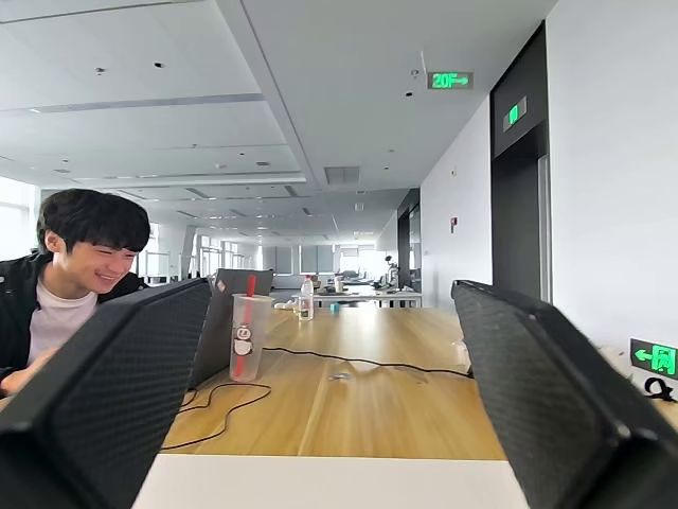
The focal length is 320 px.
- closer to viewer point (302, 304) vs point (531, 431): Point (531, 431)
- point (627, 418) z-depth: 4 cm
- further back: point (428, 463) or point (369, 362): Point (369, 362)
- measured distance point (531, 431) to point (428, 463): 36 cm
